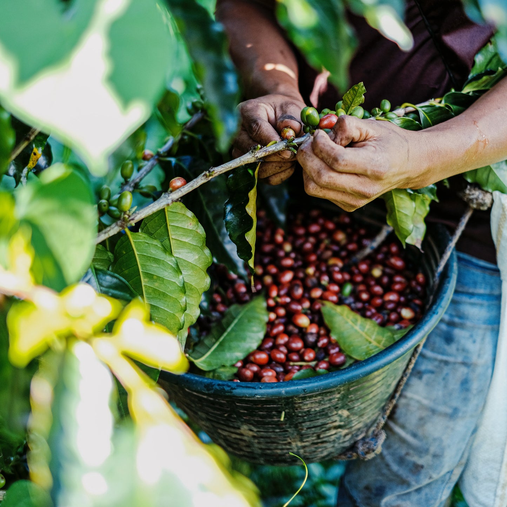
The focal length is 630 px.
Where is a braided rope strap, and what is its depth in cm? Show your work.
Pixel: (379, 434)
Edge pixels: (362, 458), (480, 188)
Apparent size = √((480 − 362)² + (458 − 188)²) = 295 px
Actual size ≈ 32.4 cm
Distance = focal length × actual size / apparent size = 630 × 32.4 / 295 = 69.2 cm
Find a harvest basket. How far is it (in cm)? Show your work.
Pixel: (314, 398)
Edge pixels: (217, 442), (452, 292)
Apparent size = √((452 − 217)² + (442 − 292)²) = 279 px
Actual size ≈ 27.1 cm
Distance = focal length × actual size / apparent size = 630 × 27.1 / 279 = 61.2 cm
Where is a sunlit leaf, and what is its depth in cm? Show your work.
Pixel: (185, 254)
Edge pixels: (172, 204), (184, 347)
Apparent size = √((184 − 172)² + (347 − 204)²) = 144 px
Actual size ≈ 12.7 cm
Distance = focal length × actual size / apparent size = 630 × 12.7 / 144 = 55.6 cm
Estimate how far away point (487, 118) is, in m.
0.585
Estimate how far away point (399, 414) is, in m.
0.795
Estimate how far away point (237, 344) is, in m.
0.653
